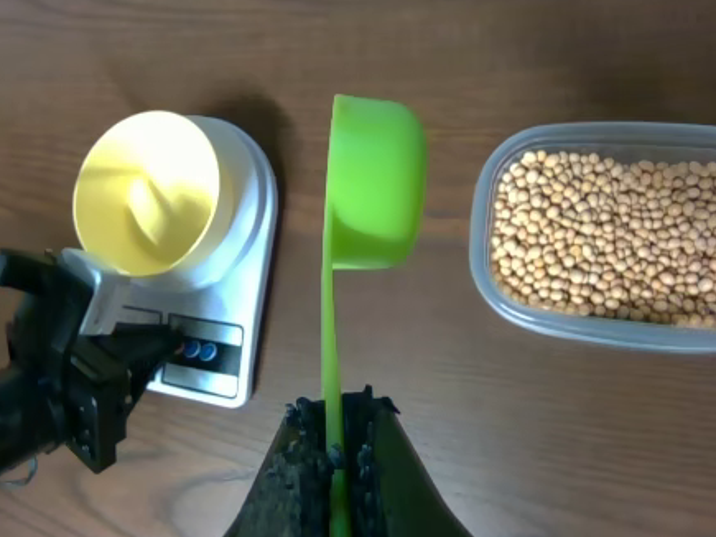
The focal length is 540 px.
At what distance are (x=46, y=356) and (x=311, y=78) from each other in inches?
11.32

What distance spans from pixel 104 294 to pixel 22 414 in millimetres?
81

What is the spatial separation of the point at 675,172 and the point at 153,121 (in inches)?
13.08

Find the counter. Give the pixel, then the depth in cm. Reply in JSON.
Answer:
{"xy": [591, 458], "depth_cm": 34.6}

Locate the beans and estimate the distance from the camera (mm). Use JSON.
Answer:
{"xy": [624, 236], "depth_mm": 314}

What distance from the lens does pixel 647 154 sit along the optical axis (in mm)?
310

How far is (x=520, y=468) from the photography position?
1.164ft

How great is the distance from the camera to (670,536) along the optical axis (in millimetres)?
330

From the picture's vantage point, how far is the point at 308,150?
42.7 cm

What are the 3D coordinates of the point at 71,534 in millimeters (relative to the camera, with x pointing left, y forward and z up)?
(238, 428, -221)

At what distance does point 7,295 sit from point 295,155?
309mm

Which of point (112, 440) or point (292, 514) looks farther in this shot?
point (112, 440)

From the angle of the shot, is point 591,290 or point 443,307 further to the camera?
point 443,307

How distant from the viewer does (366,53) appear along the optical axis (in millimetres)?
427

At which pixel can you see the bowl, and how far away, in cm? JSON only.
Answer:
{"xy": [145, 188], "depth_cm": 40.2}

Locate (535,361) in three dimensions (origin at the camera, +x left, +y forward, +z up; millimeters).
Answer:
(-117, 362, -61)

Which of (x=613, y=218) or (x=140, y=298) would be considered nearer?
(x=613, y=218)

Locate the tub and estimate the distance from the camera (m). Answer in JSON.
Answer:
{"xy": [641, 134], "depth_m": 0.299}

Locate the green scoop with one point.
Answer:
[376,154]

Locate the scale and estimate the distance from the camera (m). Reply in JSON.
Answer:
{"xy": [241, 279], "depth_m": 0.398}

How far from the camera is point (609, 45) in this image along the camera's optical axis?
0.382 meters

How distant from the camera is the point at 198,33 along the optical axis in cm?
47.3

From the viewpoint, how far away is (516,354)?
1.201 ft
